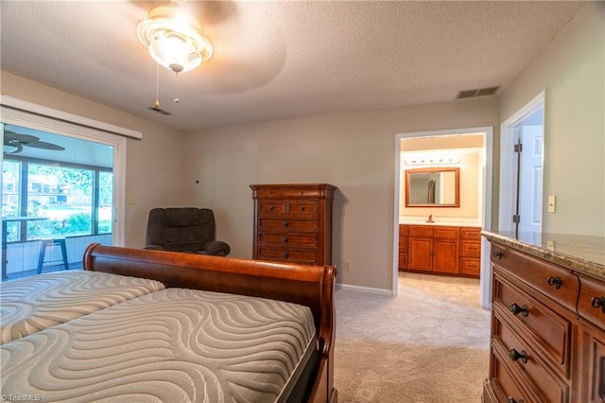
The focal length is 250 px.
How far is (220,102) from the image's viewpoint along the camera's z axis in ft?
10.2

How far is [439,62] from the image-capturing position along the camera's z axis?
2156mm

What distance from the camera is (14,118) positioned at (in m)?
2.46

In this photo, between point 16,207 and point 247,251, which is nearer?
point 16,207

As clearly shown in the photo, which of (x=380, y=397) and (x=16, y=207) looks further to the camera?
(x=16, y=207)

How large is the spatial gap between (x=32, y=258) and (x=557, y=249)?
13.9ft

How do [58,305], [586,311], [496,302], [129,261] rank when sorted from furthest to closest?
[129,261] → [496,302] → [58,305] → [586,311]

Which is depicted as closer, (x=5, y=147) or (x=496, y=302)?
(x=496, y=302)

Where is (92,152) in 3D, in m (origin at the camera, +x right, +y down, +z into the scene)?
(-2.65, -0.61, 3.20)

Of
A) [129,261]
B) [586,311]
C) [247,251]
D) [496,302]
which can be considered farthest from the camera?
[247,251]

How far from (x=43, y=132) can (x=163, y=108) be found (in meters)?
1.22

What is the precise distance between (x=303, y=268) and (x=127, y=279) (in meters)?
1.06

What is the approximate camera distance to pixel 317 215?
3.07 m

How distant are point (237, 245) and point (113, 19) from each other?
3.03 meters

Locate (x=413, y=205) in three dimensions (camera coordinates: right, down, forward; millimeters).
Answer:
(2064, 79, 4730)

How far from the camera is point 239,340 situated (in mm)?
857

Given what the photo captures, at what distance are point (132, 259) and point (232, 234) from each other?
2357 mm

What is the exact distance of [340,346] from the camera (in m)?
2.04

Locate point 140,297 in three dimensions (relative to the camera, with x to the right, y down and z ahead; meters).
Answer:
(-0.82, 0.49, 1.29)

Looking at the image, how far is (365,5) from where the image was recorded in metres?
1.54

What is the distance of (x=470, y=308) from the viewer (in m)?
2.84

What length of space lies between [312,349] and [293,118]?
3.12m

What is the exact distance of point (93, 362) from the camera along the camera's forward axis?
739 millimetres
